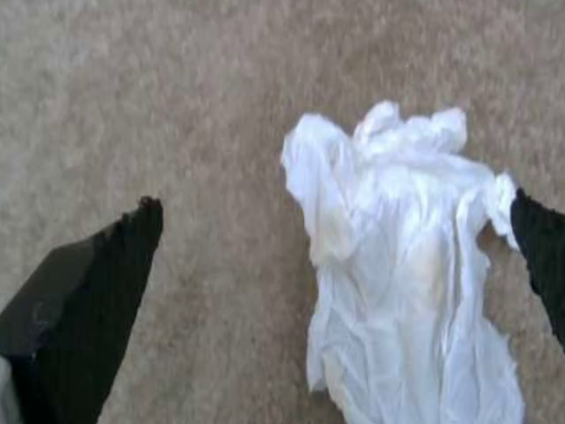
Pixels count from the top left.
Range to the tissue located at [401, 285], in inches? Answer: 5.7 inches
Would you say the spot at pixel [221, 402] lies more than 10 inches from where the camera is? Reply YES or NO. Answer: NO
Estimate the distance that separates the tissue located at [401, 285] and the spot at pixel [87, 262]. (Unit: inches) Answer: 3.8 inches
